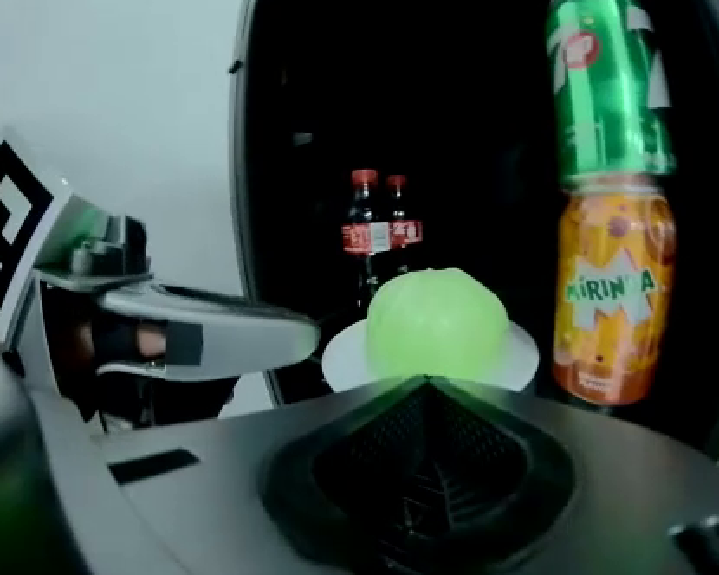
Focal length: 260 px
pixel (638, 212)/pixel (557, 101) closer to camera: pixel (638, 212)
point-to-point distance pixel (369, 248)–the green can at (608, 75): 24.6cm
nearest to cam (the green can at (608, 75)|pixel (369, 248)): the green can at (608, 75)
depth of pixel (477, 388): 9.2cm
